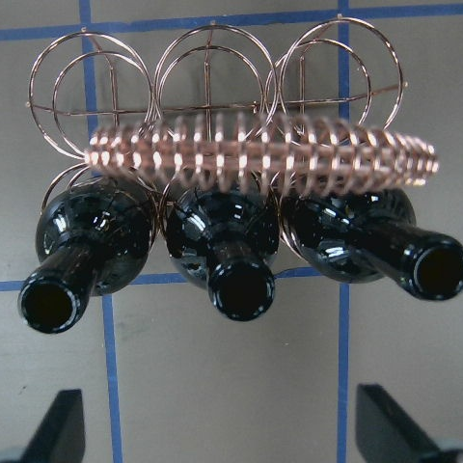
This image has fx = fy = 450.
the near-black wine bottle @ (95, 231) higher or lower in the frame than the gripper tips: Higher
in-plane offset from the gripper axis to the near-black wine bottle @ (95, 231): Left: 6.2 cm and up: 4.7 cm
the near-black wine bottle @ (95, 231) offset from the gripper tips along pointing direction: 9.7 cm
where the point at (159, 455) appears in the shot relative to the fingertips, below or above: Below
